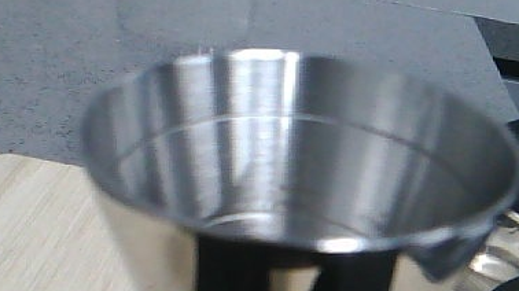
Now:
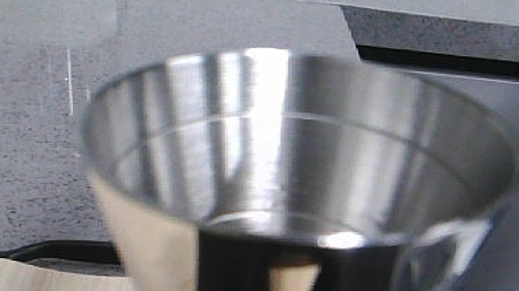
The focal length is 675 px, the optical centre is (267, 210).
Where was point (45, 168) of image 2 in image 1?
hidden
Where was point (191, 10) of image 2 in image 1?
[333, 11]
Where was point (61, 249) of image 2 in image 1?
hidden
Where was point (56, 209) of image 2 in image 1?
hidden
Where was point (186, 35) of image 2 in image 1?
[330, 31]
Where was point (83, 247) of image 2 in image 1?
hidden
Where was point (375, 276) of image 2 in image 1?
on the gripper
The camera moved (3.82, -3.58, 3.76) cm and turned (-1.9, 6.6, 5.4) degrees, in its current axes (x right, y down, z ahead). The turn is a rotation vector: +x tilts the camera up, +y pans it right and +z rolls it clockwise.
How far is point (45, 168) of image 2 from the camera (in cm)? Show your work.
Same point in image 1: hidden, so can't triangulate
Depth by eye ≈ 37.2 cm
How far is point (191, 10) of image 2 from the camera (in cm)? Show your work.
Same point in image 1: (333, 11)
Lens distortion: small
Without the rotation = (333, 11) rotated by (1.9, -6.6, -5.4) degrees = (235, -15)
Parallax in x = 235 − 191 = 44 px
Pixels from centre = 235 − 267 = -32 px
Depth = (focal length × move right − pixels from centre × move ahead) / parallax = (675 × 3.82 − (-32) × 3.76) / 44 = (2578.5 − (-120.32)) / 44 = 2698.82 / 44 = 61.3 cm
